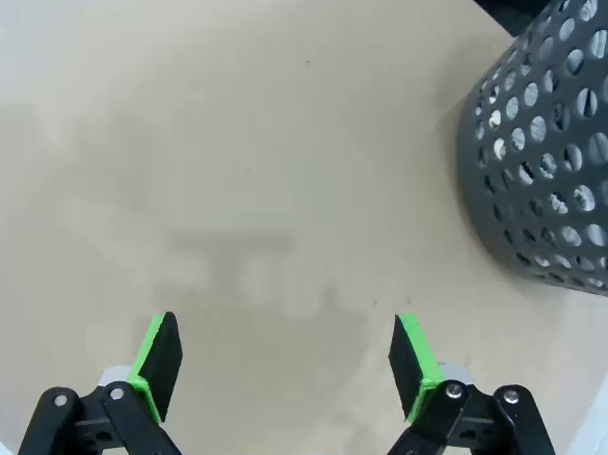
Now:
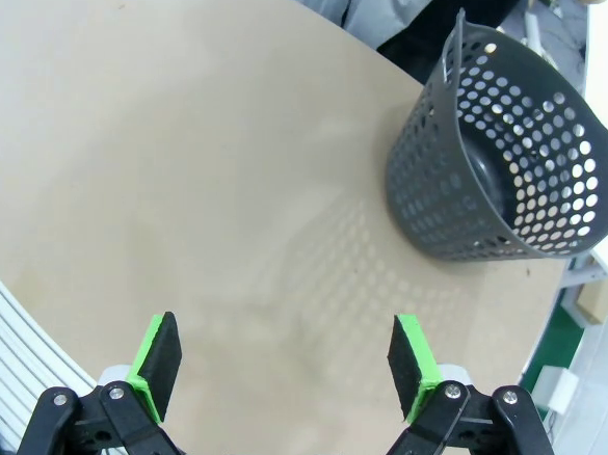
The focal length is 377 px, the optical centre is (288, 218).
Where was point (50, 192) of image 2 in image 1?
out of view
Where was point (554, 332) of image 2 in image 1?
hidden
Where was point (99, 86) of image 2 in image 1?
[15, 4]
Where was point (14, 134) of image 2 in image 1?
out of view
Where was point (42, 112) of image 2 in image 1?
out of view
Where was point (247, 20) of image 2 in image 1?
out of view
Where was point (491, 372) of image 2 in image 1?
[556, 421]
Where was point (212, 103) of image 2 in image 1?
[179, 15]
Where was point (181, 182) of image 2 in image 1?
[118, 145]
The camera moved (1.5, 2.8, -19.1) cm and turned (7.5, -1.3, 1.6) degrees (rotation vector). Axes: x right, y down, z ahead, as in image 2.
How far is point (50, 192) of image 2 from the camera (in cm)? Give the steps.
Match in image 1: out of view, so can't triangulate
Depth ≈ 40.6 cm
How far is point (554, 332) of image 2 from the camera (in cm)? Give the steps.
Match in image 1: hidden, so can't triangulate
Depth ≈ 114.1 cm
